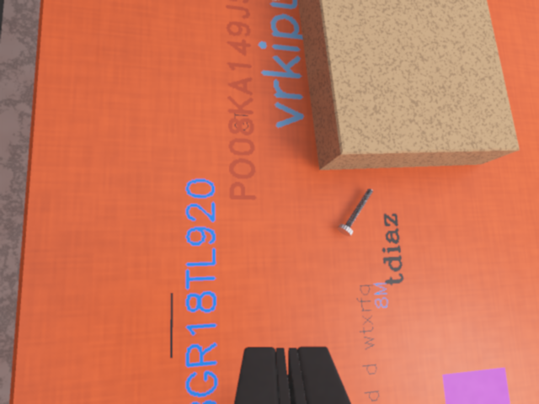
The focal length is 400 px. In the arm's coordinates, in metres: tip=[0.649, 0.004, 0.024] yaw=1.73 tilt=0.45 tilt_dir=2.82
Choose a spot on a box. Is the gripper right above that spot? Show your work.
Box: pixel (405, 83)
Going straight down, the gripper lands at: (228, 340)
Error right in the image ≈ 0.076 m
Error up in the image ≈ 0.112 m
Image right, in the arm's axes = (cos(yaw), sin(yaw)) = (cos(1.73), sin(1.73)) = (-0.159, 0.987)
Image up, in the arm's axes = (-sin(yaw), cos(yaw)) = (-0.987, -0.159)
Move = error right × image right + error up × image up = 0.076 × (-0.159, 0.987) + 0.112 × (-0.987, -0.159) = (-0.123, 0.057) m
Goal = tip + move = (0.649, 0.004) + (-0.123, 0.057) = (0.526, 0.061) m
Length of the move = √((-0.123)² + 0.057²) = 0.136 m
Lined up (within 0.02 m)? 0.136 ≥ 0.02, so no
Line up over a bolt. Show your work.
Bolt: pixel (354, 215)
Going straight down, the gripper lands at: (228, 340)
Error right in the image ≈ 0.057 m
Error up in the image ≈ 0.055 m
Image right, in the arm's axes = (cos(yaw), sin(yaw)) = (cos(1.73), sin(1.73)) = (-0.159, 0.987)
Image up, in the arm's axes = (-sin(yaw), cos(yaw)) = (-0.987, -0.159)
Move = error right × image right + error up × image up = 0.057 × (-0.159, 0.987) + 0.055 × (-0.987, -0.159) = (-0.063, 0.048) m
Goal = tip + move = (0.649, 0.004) + (-0.063, 0.048) = (0.586, 0.052) m
Length of the move = √((-0.063)² + 0.048²) = 0.079 m
Lined up already (within 0.02 m)? 0.079 ≥ 0.02, so no
